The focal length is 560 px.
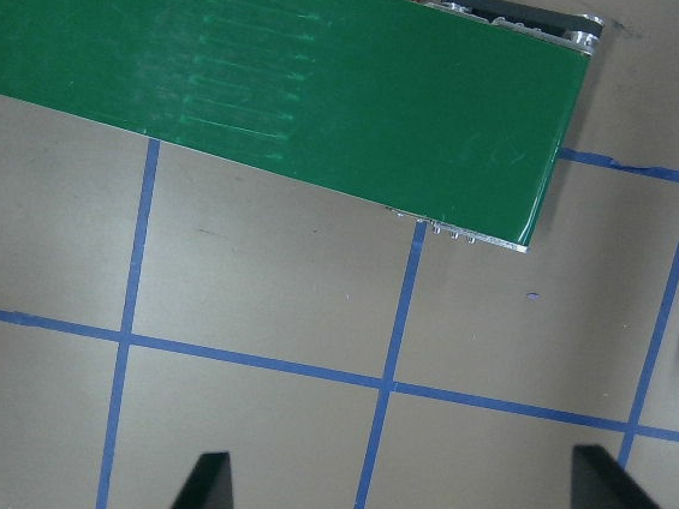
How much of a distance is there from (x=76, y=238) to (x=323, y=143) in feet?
0.815

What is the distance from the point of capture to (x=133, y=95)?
412 mm

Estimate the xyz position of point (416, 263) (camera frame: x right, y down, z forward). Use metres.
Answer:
(0.069, 0.008, 0.498)

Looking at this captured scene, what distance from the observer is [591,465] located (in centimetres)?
13.1

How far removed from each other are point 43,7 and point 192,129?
135mm

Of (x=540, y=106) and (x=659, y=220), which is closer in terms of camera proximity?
(x=540, y=106)

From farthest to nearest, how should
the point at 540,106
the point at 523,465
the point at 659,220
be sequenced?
the point at 523,465 → the point at 659,220 → the point at 540,106

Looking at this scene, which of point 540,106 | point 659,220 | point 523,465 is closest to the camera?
point 540,106

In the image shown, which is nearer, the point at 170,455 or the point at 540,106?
the point at 540,106

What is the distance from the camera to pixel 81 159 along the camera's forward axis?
49.1 centimetres

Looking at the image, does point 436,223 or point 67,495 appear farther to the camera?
point 67,495

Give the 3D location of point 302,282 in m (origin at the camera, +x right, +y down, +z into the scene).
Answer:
(-0.034, 0.026, 0.503)

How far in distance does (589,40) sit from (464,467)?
38.9 cm

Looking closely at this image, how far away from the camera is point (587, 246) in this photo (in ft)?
1.615

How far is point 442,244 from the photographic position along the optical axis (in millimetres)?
495

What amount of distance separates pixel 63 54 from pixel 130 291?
0.205m

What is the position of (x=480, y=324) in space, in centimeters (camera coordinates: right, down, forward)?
(12.9, 6.4, 50.5)

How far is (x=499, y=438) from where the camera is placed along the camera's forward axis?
1.711ft

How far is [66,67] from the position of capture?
0.410m

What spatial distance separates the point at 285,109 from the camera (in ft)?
1.353

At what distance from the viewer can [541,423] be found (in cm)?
51.8

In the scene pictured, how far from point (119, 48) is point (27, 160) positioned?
15.6cm

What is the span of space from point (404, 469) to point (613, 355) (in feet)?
0.733
